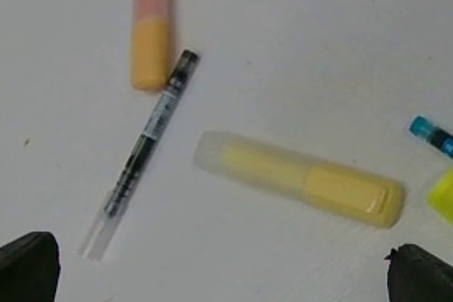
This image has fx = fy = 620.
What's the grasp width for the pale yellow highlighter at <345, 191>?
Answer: approximately 0.024 m
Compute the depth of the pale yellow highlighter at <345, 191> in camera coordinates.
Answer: approximately 0.302 m
